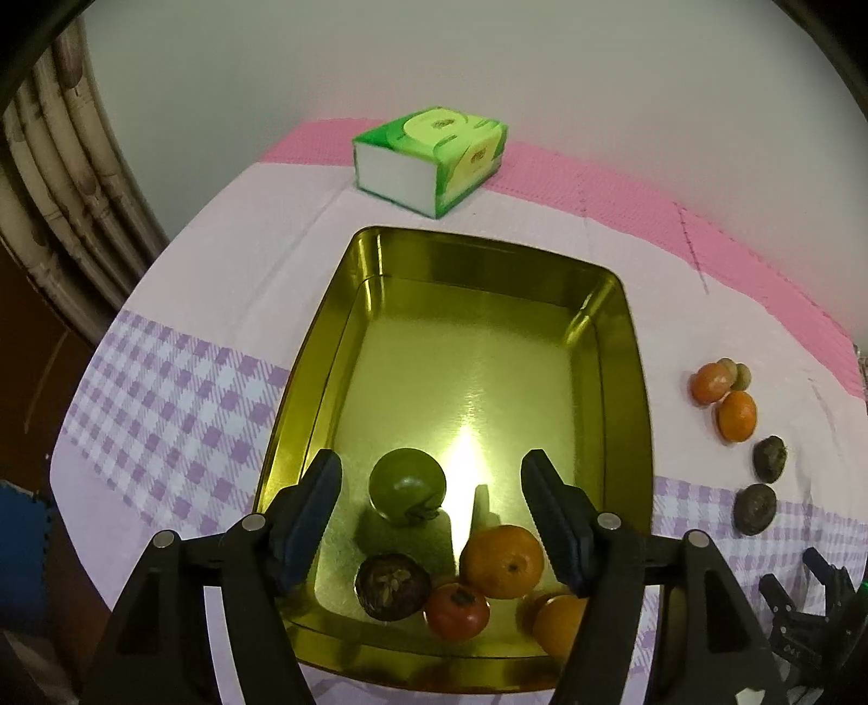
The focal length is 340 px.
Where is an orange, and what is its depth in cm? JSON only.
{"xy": [502, 559], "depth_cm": 13.1}
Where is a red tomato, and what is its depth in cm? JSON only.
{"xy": [456, 610], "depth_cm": 11.9}
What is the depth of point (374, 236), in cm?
20.0
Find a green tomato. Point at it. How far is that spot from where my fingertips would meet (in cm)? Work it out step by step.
Where the fingertips would meet: pixel (431, 456), depth ≈ 13.1 cm
Green tomato: pixel (408, 483), depth ≈ 14.3 cm
Forward = object depth - fingertip depth = 14.3 - 13.1 = 1.2 cm
Right of the fingertips ≈ -1.0 cm
Down from the fingertips ≈ 1.6 cm
Straight-line distance = sqrt(forward^2 + right^2 + down^2) = sqrt(1.2^2 + (-1.0)^2 + 1.6^2) = 2.2 cm
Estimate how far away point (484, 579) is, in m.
0.130
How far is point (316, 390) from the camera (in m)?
0.176
